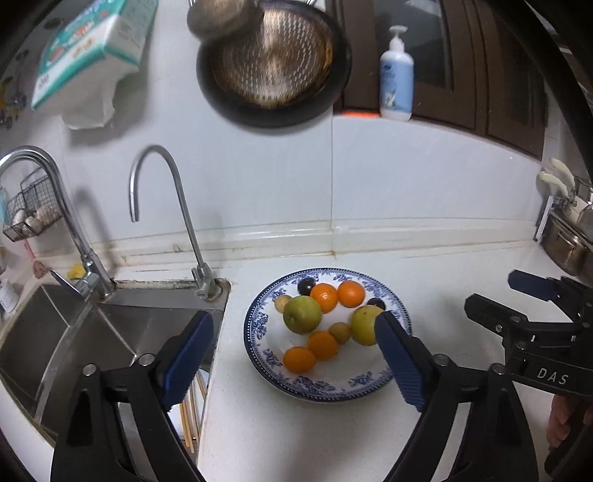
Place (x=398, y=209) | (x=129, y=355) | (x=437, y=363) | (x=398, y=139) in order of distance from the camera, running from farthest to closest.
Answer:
(x=398, y=209) > (x=398, y=139) > (x=129, y=355) > (x=437, y=363)

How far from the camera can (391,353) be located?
0.09 m

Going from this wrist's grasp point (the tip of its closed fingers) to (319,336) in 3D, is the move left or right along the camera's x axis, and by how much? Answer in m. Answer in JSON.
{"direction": "right", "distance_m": 0.030}

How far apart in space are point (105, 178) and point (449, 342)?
0.66m

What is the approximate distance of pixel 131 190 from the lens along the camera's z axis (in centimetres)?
15.5

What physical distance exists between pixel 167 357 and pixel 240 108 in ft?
1.02

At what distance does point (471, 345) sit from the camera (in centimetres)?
22.6

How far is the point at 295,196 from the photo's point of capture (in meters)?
0.38

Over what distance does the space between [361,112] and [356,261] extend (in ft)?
0.91

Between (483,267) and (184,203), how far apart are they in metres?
0.56

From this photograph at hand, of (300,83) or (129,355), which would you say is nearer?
(300,83)

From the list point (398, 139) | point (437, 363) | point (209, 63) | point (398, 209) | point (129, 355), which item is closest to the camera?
point (437, 363)

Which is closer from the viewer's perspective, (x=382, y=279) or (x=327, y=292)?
(x=327, y=292)

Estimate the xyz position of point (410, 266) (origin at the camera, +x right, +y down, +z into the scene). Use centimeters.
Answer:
(21.7, 2.7, 38.2)

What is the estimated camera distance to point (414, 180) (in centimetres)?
36.2

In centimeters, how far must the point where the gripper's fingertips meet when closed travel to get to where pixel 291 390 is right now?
13.1

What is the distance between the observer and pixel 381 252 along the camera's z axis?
42.5cm

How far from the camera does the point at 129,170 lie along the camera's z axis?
1.075ft

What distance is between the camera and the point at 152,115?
277 mm

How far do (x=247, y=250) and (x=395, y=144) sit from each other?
0.33 meters

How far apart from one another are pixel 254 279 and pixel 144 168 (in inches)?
11.39

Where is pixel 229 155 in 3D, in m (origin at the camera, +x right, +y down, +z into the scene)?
(-0.103, -0.154, 0.334)

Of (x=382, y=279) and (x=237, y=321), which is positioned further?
(x=382, y=279)

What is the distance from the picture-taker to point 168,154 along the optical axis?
0.22m

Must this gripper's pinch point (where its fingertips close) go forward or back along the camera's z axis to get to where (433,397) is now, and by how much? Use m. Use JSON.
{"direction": "back", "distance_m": 0.078}

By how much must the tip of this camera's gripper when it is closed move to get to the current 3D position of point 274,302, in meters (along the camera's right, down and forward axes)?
(-0.028, 0.038, 0.189)

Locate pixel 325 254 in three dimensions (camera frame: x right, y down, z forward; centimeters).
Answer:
(5.9, 0.5, 42.5)
